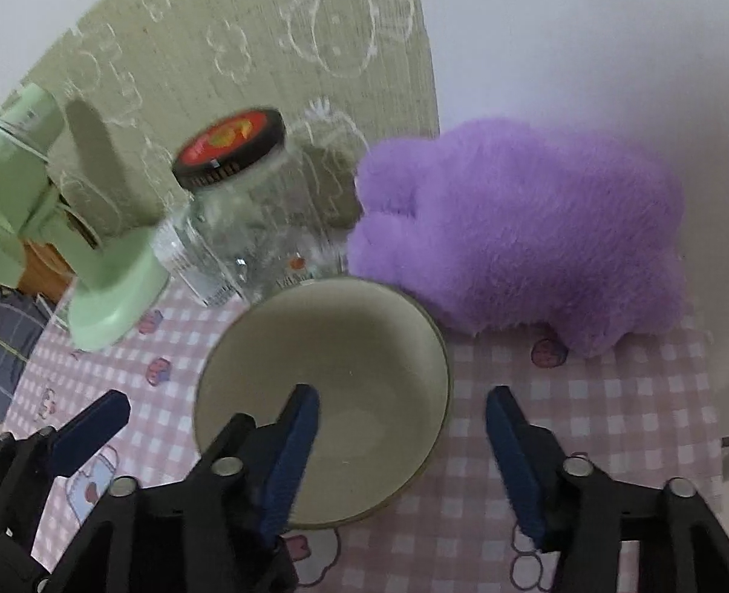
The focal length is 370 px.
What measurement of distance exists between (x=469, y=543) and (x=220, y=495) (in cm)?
15.0

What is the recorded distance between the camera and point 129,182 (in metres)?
0.36

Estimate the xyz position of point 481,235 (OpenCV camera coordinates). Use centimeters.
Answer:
(6.1, -3.3, 18.9)

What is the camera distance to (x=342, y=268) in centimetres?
26.7

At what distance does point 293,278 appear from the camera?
236 mm

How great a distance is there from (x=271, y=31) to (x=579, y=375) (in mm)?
306

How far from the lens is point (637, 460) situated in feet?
0.51

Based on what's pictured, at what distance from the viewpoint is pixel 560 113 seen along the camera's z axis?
199mm

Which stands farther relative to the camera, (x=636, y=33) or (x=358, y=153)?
(x=358, y=153)

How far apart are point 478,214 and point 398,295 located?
0.201 feet

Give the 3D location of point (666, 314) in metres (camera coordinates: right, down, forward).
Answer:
(0.183, 0.011, 0.172)

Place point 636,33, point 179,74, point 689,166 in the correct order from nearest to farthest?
1. point 636,33
2. point 689,166
3. point 179,74

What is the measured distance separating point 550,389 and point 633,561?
11.9 cm

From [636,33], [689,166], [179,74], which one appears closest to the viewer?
[636,33]

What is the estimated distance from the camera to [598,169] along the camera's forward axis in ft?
0.53

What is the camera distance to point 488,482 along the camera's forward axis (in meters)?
0.18

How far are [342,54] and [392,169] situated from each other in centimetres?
8.9

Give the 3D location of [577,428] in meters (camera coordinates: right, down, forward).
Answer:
(0.120, 0.076, 0.179)

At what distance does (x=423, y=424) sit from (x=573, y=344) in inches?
4.53

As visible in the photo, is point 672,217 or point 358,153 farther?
point 358,153

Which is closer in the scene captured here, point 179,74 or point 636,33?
point 636,33

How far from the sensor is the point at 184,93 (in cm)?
25.9

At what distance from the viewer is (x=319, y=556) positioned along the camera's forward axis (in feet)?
0.56
